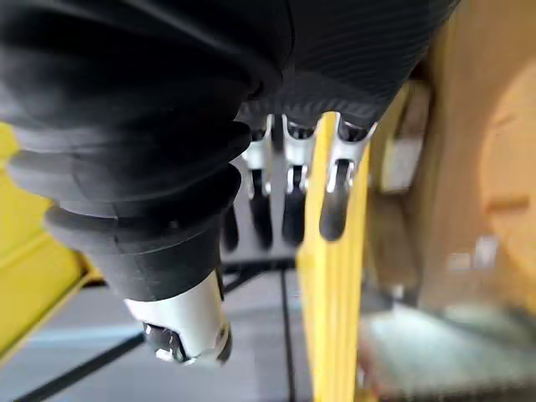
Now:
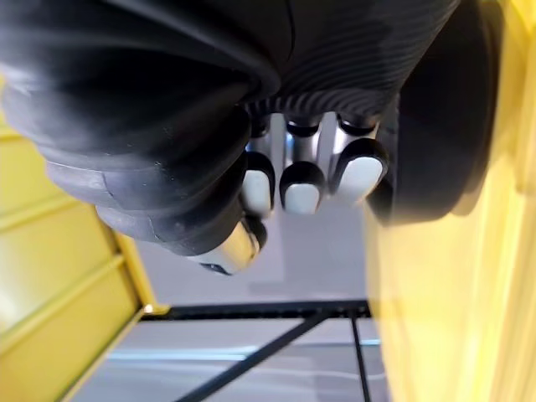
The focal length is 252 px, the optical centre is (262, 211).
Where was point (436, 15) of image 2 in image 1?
on the gripper
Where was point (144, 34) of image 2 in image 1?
on the gripper
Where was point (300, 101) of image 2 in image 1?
on the gripper
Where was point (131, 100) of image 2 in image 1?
on the gripper
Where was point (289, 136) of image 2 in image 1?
on the gripper
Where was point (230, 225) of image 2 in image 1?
on the gripper
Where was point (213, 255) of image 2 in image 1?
on the gripper
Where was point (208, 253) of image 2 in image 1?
on the gripper
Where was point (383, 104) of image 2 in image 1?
on the gripper
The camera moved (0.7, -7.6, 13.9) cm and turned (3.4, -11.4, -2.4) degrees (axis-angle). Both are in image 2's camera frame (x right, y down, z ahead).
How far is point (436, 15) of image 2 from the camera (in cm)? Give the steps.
Match in image 1: it moves with the camera, so can't triangulate
Depth by eye ≈ 5.5 cm
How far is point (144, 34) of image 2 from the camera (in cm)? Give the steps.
Match in image 1: it moves with the camera, so can't triangulate
Depth by eye ≈ 3.8 cm
